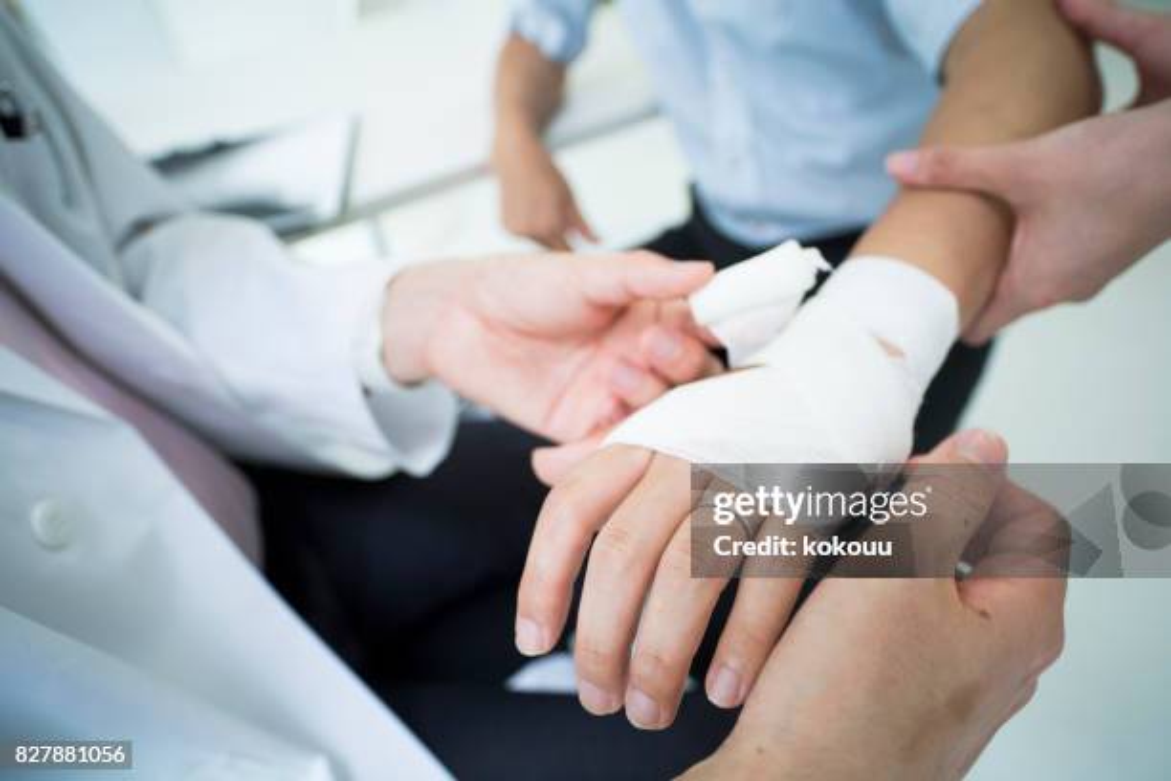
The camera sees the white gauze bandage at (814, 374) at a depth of 30.7 centimetres.
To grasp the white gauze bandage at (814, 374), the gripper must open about 8.4 centimetres.
